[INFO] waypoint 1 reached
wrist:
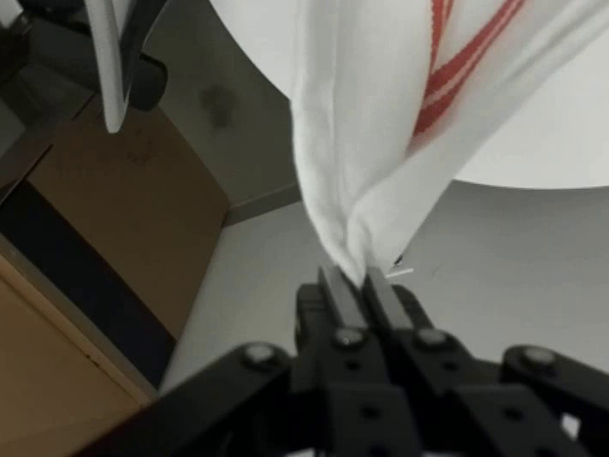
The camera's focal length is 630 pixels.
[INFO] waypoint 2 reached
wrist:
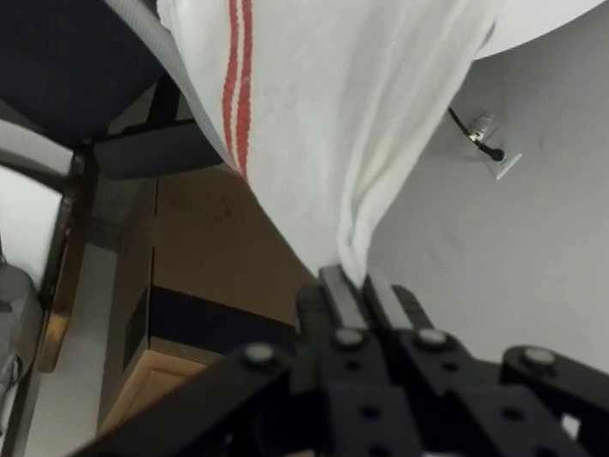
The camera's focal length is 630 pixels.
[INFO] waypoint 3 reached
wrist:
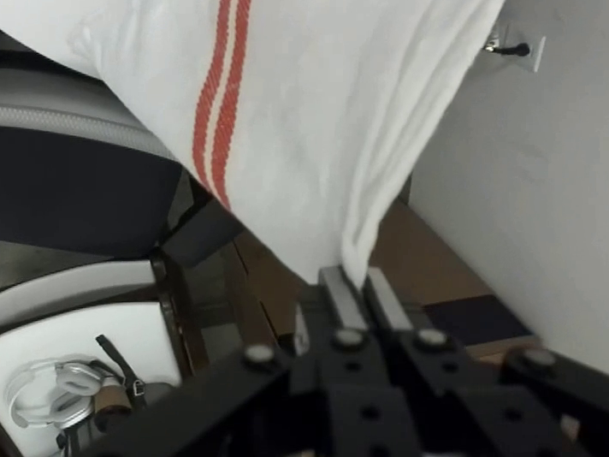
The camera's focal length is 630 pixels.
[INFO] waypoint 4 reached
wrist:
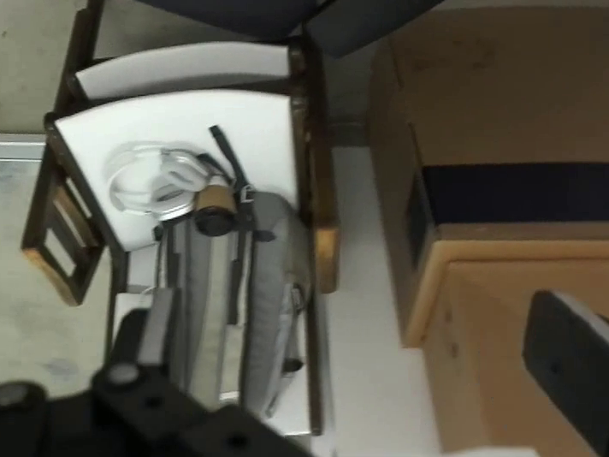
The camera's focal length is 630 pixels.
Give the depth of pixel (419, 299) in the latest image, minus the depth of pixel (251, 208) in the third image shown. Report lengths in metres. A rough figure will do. 1.05
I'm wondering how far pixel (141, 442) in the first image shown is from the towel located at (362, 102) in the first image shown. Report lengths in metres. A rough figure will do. 0.11
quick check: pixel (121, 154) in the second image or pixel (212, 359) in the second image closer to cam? pixel (121, 154) in the second image
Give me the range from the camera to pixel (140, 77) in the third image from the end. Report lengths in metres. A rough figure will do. 1.20
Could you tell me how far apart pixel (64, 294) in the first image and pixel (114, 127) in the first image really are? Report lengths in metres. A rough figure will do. 0.83
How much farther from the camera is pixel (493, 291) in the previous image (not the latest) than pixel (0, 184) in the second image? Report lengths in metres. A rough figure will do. 0.42
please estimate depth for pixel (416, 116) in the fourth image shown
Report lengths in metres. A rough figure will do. 1.35
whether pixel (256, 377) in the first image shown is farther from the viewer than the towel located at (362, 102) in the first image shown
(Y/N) N
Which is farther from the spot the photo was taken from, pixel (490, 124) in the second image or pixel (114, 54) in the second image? pixel (490, 124) in the second image
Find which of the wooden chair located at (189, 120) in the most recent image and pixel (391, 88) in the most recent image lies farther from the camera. pixel (391, 88) in the most recent image
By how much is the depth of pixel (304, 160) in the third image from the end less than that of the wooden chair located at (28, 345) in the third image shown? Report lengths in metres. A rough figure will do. 1.10
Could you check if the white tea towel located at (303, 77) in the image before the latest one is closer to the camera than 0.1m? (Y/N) N
